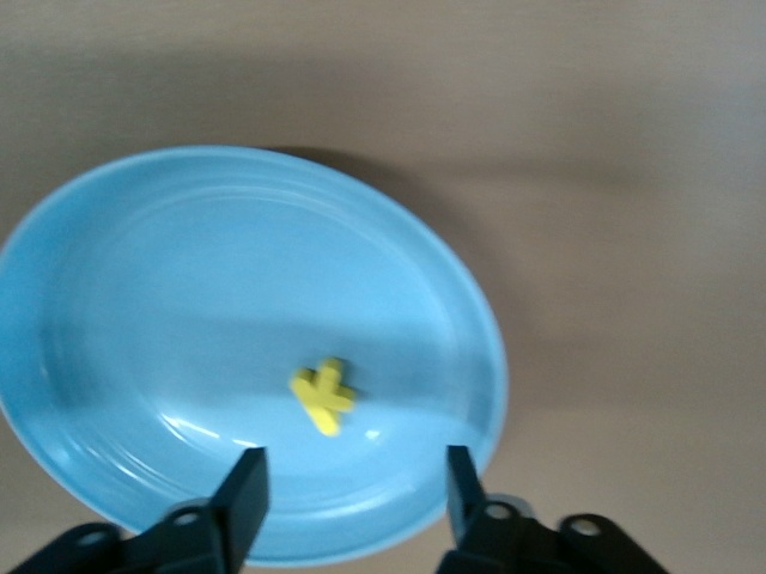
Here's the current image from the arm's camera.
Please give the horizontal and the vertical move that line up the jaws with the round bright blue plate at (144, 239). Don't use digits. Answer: left by eight centimetres, then up by eight centimetres
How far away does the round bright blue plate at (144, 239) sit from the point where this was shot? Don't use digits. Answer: seventeen centimetres
